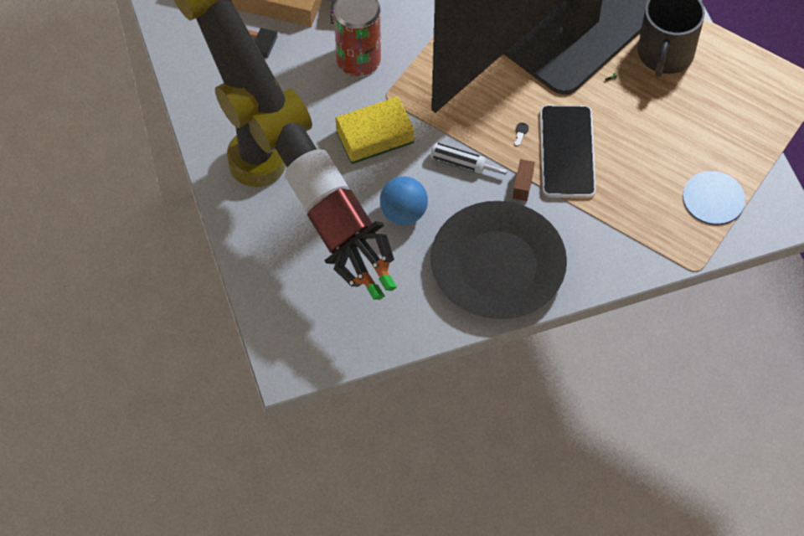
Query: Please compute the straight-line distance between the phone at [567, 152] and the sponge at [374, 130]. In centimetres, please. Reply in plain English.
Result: That's roughly 27 cm.
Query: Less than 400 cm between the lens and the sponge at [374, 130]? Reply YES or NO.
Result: YES
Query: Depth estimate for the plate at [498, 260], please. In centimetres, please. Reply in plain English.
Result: Maybe 230 cm.
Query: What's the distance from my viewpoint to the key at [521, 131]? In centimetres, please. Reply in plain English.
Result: 240 cm.
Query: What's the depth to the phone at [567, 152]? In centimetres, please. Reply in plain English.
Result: Close to 238 cm.
